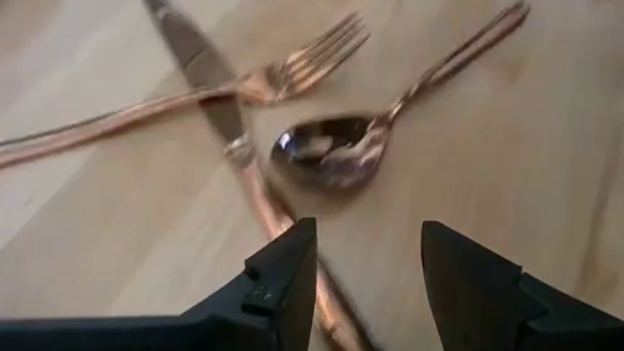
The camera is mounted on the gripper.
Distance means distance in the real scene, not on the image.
1. How far is it from pixel (238, 302) over to pixel (417, 297)? A rough figure will do. Spell it out.
nine centimetres
2. Can you estimate how far pixel (78, 207) is from pixel (180, 28)? A rough figure will do. Spell it out.
ten centimetres
3. How far off is pixel (529, 134) from pixel (344, 61)? A rough figure will do. Spell it out.
nine centimetres
